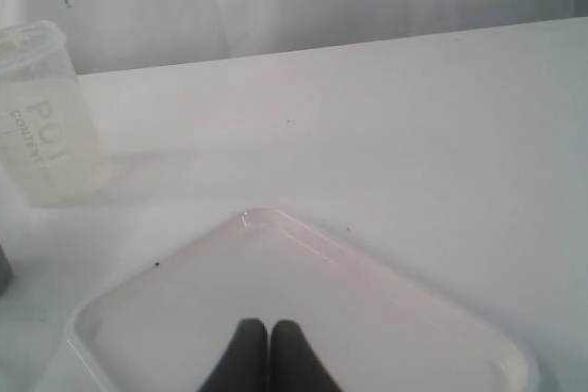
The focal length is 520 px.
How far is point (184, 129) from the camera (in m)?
0.59
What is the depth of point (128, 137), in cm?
59.4
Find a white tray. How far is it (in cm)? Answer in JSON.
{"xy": [369, 309], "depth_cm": 33.0}
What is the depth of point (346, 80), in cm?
62.2
